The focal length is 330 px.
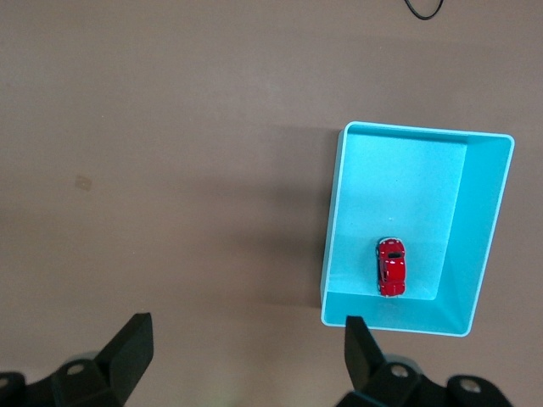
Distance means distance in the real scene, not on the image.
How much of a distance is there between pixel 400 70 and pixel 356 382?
53.1cm

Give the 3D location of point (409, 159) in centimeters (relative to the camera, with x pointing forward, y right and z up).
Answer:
(56.3, 23.4, 7.8)

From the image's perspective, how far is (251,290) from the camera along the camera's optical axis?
0.623m

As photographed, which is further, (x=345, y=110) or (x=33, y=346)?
(x=33, y=346)

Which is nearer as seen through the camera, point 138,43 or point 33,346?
point 138,43

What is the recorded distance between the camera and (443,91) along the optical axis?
539mm

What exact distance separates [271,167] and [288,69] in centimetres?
16.5

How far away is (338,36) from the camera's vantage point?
0.526 metres

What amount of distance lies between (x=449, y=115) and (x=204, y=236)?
0.472 m

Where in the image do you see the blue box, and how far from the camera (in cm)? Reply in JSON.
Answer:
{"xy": [333, 221], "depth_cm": 48.5}

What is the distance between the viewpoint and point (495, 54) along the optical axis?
0.525 meters

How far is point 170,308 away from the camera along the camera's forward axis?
2.088ft

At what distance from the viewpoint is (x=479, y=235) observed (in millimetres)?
507

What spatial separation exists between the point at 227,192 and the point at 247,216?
0.055 meters

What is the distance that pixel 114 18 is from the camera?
20.85 inches

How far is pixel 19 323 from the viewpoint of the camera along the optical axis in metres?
0.652

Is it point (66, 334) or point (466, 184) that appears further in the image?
point (66, 334)

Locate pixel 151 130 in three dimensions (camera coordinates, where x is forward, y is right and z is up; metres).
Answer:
(0.565, -0.211, 0.129)
